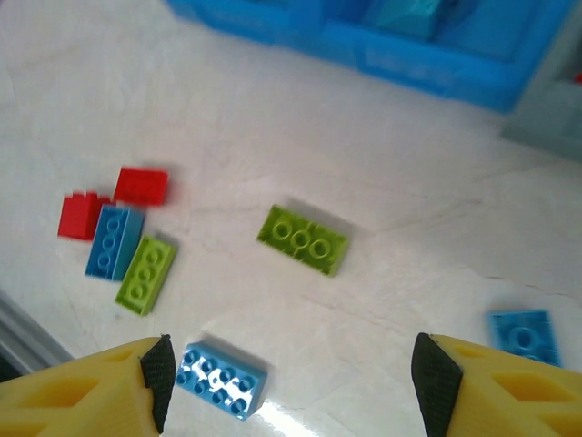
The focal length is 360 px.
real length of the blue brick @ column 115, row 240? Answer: 0.065 m
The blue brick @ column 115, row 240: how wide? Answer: 0.038 m
